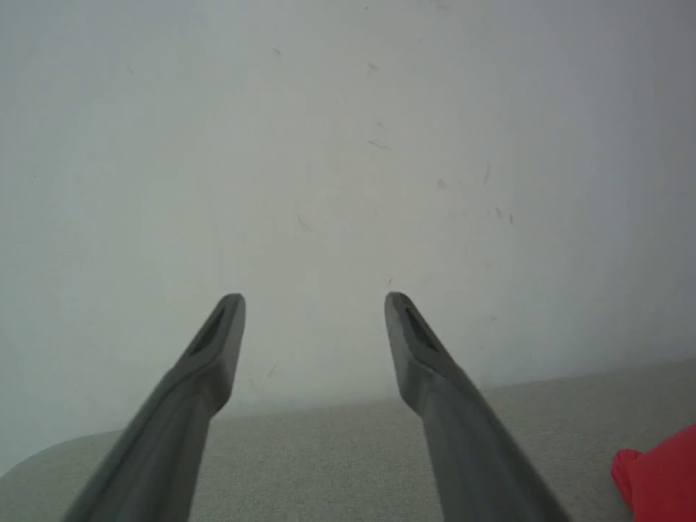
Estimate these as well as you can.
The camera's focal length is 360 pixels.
distance from camera to the surface at <30, 463>: 407 mm
Euclidean the surface at <255, 483>–the surface at <602, 212>: 553 mm
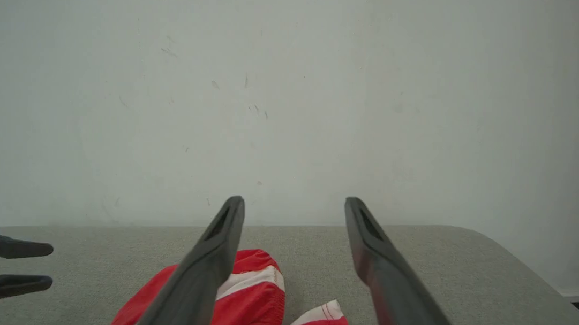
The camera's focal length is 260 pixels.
distance from camera to the surface at <138, 32>: 486 mm
Euclidean the surface at <558, 129>–the surface at <407, 46>: 357 mm
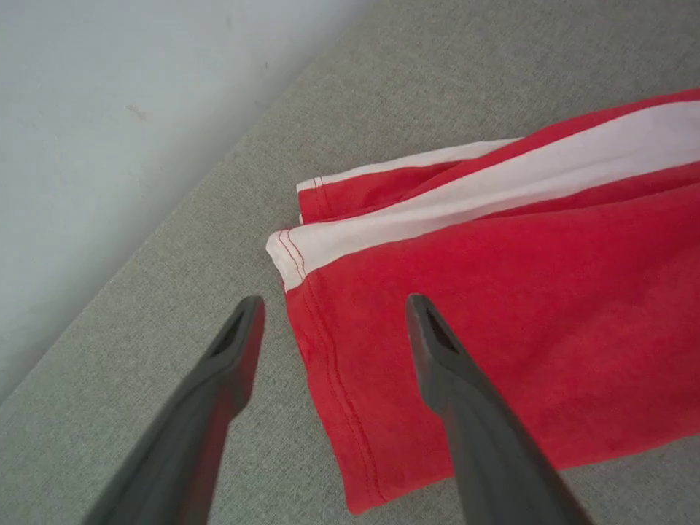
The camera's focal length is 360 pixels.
distance from camera to the surface at <213, 124>: 329 mm
Euclidean the surface at <665, 359>–the surface at <71, 221>: 418 mm
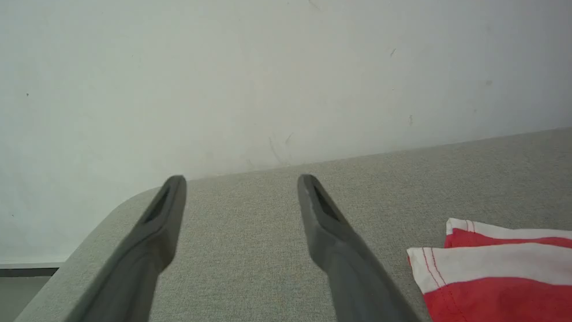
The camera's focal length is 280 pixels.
distance from camera to the surface at <551, 277>: 196 mm
Euclidean the surface at <526, 233>–the surface at <551, 277>: 51 mm
